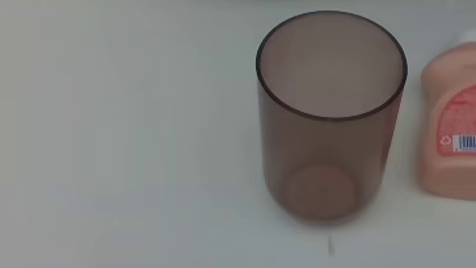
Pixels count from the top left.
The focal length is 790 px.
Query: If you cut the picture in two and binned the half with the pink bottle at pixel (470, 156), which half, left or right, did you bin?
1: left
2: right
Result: 2
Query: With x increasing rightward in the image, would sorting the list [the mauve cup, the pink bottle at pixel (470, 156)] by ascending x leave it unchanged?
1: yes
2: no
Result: 1
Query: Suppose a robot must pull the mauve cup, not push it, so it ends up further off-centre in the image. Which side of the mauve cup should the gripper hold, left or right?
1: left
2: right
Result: 2
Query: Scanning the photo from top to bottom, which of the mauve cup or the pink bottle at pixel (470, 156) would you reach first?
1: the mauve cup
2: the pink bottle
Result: 1
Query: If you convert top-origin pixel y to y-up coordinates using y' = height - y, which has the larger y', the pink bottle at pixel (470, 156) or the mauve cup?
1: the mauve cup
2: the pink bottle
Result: 1
